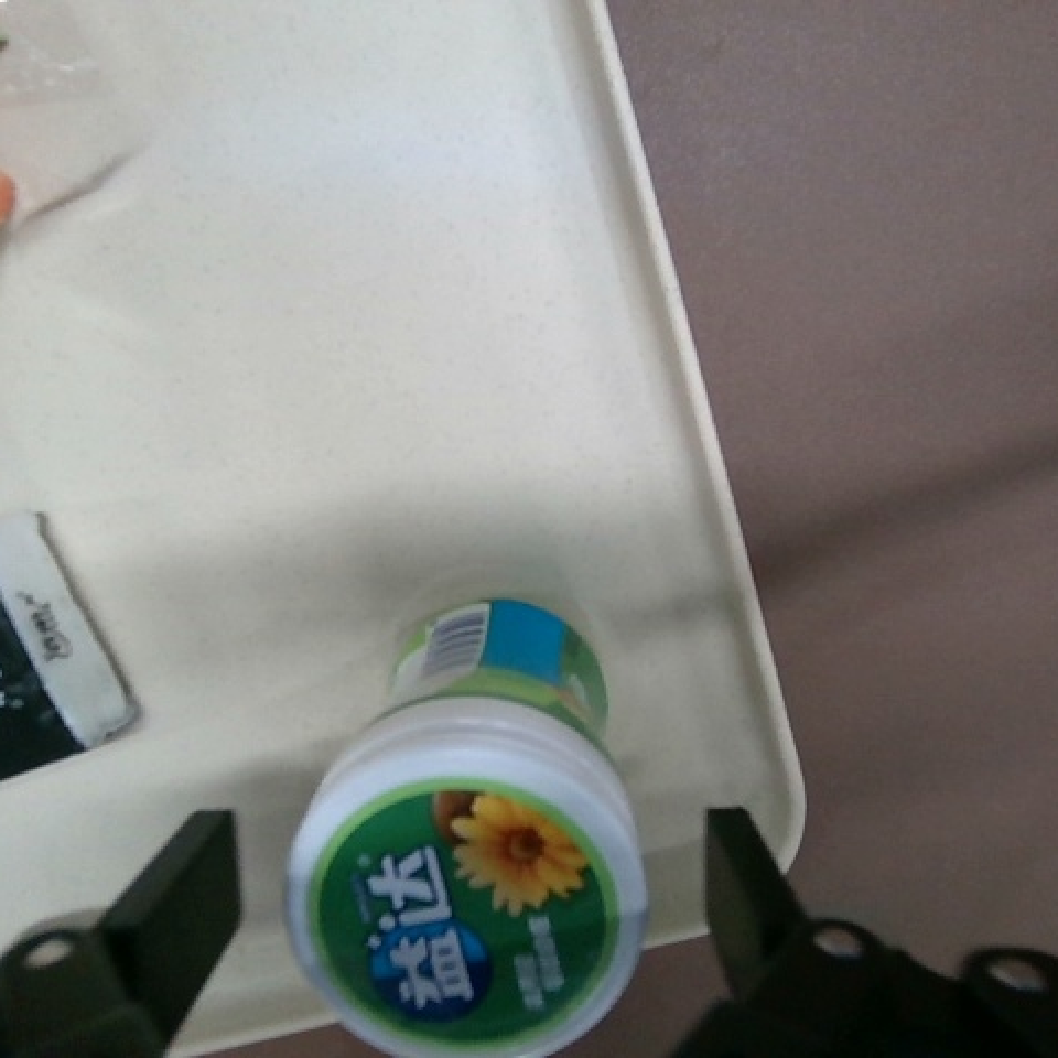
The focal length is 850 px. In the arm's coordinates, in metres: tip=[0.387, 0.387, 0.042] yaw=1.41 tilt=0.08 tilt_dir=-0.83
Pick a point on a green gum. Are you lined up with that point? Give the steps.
Green gum: pixel (468, 882)
Going straight down, the gripper lands at: (478, 821)
Gap right in the picture ≈ 0.003 m
Gap up in the picture ≈ 0.010 m (measured in the arm's xy plane; from this camera angle, the point appears below the landing spot)
Picture right, in the arm's axes = (cos(yaw), sin(yaw)) = (cos(1.41), sin(1.41)) = (0.160, 0.987)
Picture up, in the arm's axes = (-sin(yaw), cos(yaw)) = (-0.987, 0.160)
Move = gap right * picture right + gap up * picture up = 0.003 * (0.160, 0.987) + 0.010 * (-0.987, 0.160) = (-0.009, 0.005) m
New position = tip + move = (0.387, 0.387) + (-0.009, 0.005) = (0.378, 0.392) m
Distance to move = sqrt((-0.009)^2 + 0.005^2) = 0.010 m
Lined up (within 0.02 m)? 0.010 < 0.02, so yes
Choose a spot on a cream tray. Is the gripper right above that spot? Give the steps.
Cream tray: pixel (369, 331)
Going straight down, the gripper lands at: (478, 821)
Gap right in the picture ≈ -0.027 m
Gap up in the picture ≈ 0.090 m
Picture right, in the arm's axes = (cos(yaw), sin(yaw)) = (cos(1.41), sin(1.41)) = (0.160, 0.987)
Picture up, in the arm's axes = (-sin(yaw), cos(yaw)) = (-0.987, 0.160)
Move = gap right * picture right + gap up * picture up = -0.027 * (0.160, 0.987) + 0.090 * (-0.987, 0.160) = (-0.093, -0.012) m
New position = tip + move = (0.387, 0.387) + (-0.093, -0.012) = (0.294, 0.375) m
Distance to move = sqrt((-0.093)^2 + (-0.012)^2) = 0.094 m
Lined up (within 0.02 m)? 0.094 >= 0.02, so no
